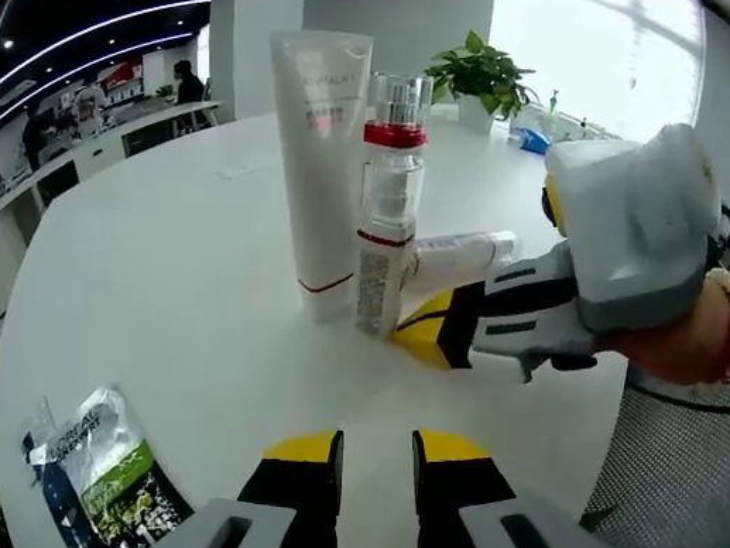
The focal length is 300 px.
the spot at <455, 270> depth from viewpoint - 254 millimeters
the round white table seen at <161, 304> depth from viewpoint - 219 millimeters
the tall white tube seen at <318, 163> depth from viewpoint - 142 millimeters
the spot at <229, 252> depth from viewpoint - 279 millimeters
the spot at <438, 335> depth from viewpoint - 160 millimeters
